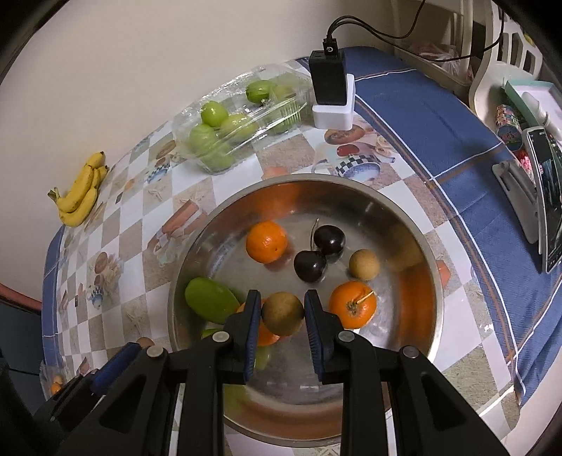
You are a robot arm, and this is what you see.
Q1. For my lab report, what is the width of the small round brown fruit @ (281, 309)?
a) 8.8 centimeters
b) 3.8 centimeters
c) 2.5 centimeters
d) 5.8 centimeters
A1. c

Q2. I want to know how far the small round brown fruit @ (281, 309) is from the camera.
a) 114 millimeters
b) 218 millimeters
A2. a

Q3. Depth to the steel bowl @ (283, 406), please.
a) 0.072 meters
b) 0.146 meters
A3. b

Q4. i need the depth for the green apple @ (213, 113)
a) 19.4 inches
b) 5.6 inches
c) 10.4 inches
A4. c

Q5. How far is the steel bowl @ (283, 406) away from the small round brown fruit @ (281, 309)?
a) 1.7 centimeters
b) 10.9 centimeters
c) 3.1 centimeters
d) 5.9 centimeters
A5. b

